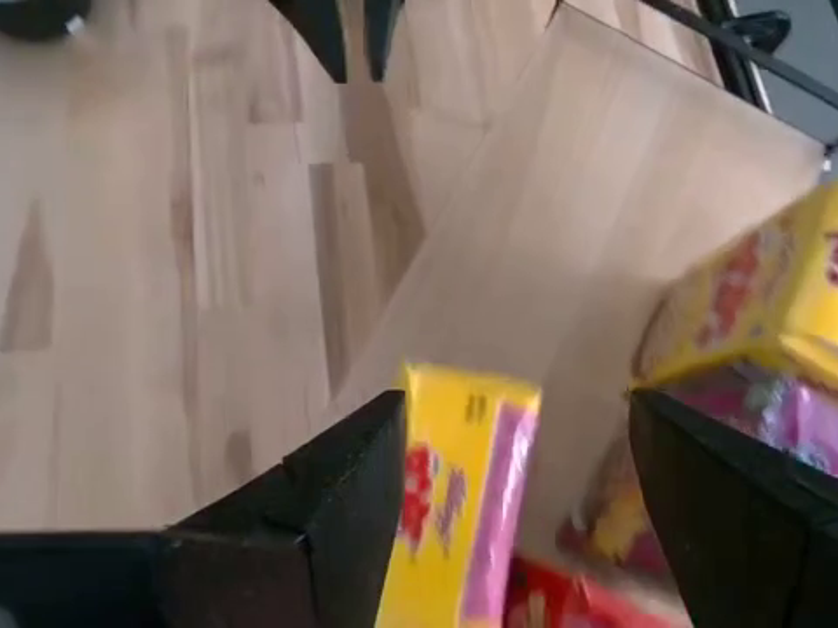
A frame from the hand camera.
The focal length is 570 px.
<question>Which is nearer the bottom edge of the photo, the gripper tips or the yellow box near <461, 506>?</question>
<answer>the yellow box near <461, 506></answer>
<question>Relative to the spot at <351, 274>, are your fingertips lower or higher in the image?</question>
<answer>lower</answer>
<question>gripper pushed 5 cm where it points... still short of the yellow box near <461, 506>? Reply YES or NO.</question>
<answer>NO</answer>
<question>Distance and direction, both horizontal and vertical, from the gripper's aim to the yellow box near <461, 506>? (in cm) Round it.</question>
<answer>left: 1, then down: 4</answer>
